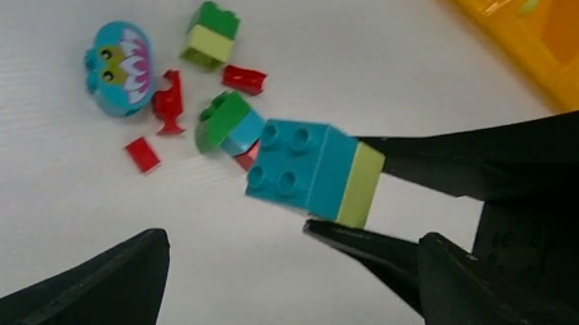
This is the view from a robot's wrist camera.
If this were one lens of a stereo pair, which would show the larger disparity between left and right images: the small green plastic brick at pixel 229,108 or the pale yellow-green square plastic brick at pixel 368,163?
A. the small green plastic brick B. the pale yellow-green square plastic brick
B

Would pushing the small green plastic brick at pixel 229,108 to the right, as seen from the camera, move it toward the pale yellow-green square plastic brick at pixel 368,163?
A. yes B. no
A

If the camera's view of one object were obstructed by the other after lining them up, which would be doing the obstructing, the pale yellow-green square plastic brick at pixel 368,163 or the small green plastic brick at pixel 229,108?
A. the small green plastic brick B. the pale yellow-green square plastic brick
B

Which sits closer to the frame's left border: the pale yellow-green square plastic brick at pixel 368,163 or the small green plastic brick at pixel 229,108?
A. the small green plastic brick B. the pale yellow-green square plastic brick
A

